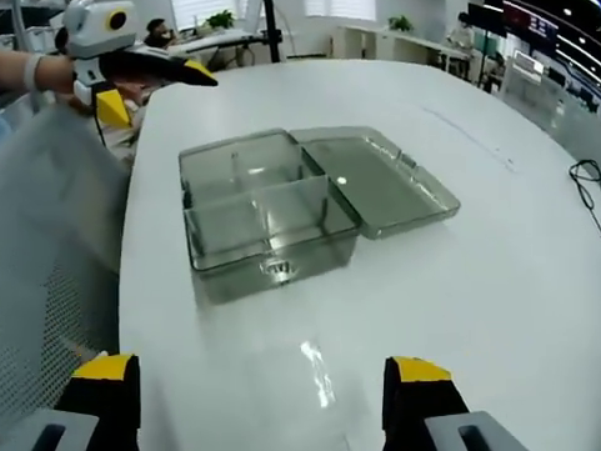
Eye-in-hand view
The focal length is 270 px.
The surface at (275, 148) has a depth from the camera of 11.1 inches.
The picture puts the surface at (314, 291) at a depth of 7.5 inches.
Going straight from the surface at (391, 123) to the surface at (123, 85) covers 16.1 inches.
Looking through the camera, the surface at (389, 316) is about 6.9 inches away.
Along the camera's viewing axis, the surface at (391, 123) is 16.1 inches out.
Judging by eye, the surface at (365, 396) is 5.4 inches from the camera.
